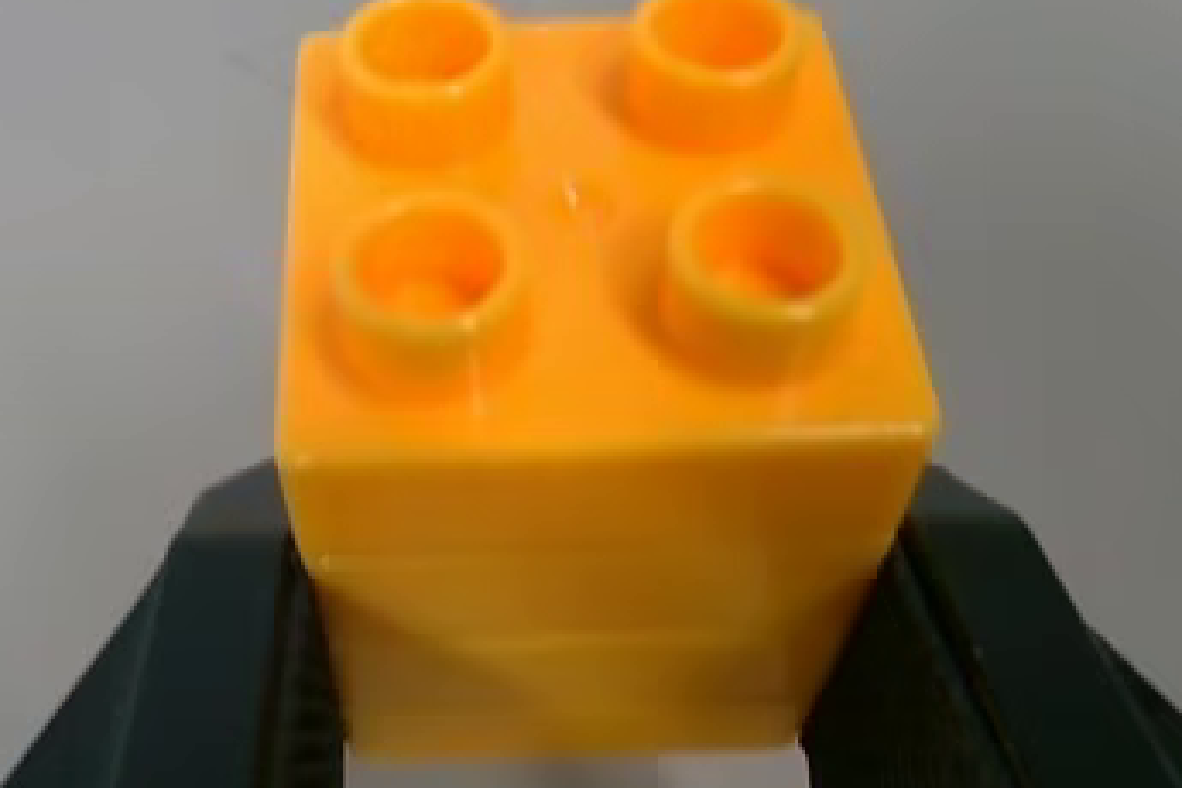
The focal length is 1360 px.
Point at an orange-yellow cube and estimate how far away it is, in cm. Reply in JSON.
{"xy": [611, 416], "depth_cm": 6.6}
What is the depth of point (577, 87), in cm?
7.9
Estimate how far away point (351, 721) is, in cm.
8.7
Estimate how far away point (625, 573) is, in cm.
7.3
